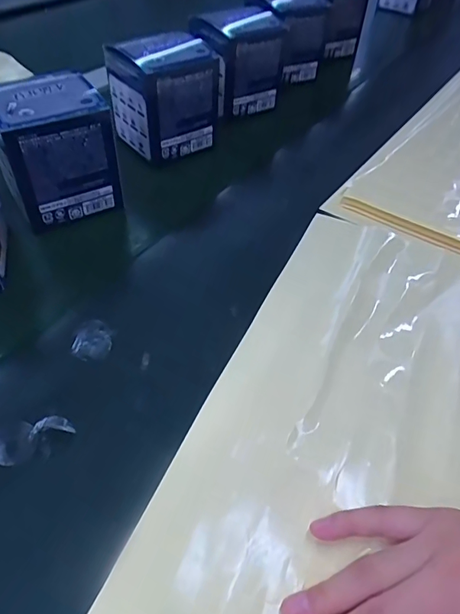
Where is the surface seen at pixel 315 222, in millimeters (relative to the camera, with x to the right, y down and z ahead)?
(79, -78, 413)

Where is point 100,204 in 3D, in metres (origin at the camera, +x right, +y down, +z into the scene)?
(-0.112, -0.089, 0.389)

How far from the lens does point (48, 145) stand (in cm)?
33.2

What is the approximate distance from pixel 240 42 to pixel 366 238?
0.830ft

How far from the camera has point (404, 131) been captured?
0.573 meters

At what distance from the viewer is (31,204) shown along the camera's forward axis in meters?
0.358

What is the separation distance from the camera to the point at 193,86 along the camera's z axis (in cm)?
41.8

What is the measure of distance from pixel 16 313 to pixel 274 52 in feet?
1.269

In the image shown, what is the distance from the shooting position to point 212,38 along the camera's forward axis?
1.574ft

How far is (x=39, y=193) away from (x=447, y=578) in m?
0.354

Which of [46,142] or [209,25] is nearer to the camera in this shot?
[46,142]

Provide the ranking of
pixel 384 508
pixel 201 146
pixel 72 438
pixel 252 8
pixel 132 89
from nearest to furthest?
1. pixel 384 508
2. pixel 72 438
3. pixel 132 89
4. pixel 201 146
5. pixel 252 8

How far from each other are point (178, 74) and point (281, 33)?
0.173 metres

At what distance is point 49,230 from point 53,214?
0.052 feet

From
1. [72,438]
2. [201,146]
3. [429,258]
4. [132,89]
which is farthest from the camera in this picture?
[201,146]

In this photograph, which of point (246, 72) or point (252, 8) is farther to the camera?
point (252, 8)

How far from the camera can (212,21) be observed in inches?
18.99

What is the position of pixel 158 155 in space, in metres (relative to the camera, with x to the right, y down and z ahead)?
(-0.071, -0.151, 0.448)

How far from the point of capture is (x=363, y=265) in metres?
0.361

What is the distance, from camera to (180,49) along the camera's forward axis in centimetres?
41.4

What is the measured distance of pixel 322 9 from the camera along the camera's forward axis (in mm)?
550

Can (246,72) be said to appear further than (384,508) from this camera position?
Yes

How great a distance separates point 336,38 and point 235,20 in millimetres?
217
